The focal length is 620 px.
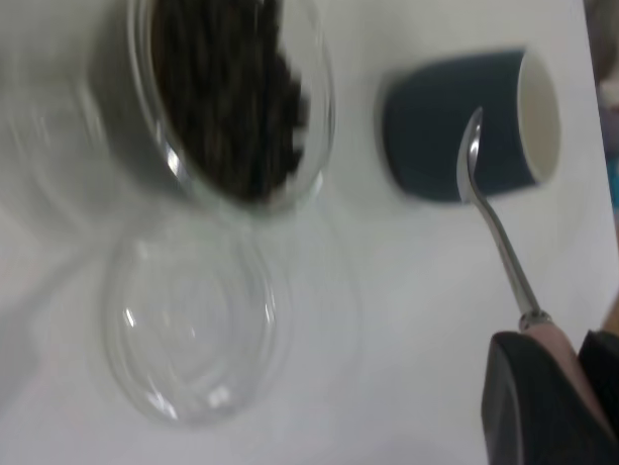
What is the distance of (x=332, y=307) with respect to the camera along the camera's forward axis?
357 mm

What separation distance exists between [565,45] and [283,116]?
0.656 metres

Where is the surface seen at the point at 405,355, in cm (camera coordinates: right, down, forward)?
(6.4, 8.3, 41.5)

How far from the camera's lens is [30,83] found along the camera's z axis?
222 millimetres

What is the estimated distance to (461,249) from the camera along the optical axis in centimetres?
49.5

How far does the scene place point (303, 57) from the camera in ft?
1.153

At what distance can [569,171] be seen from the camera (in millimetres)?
735

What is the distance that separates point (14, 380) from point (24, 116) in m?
0.092

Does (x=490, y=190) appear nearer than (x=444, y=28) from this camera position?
Yes

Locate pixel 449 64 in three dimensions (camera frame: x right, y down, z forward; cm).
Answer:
(8.9, -10.7, 39.3)

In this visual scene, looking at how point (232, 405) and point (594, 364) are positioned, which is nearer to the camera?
point (594, 364)

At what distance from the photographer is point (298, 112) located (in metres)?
0.221

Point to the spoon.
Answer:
[491,225]

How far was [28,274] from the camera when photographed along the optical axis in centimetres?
22.1

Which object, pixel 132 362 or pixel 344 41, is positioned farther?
pixel 344 41

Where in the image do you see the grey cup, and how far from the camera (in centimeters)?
(440, 140), 37.3 centimeters

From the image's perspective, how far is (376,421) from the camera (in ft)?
1.256

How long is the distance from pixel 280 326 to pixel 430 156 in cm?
14.4

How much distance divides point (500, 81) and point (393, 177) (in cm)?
9.5
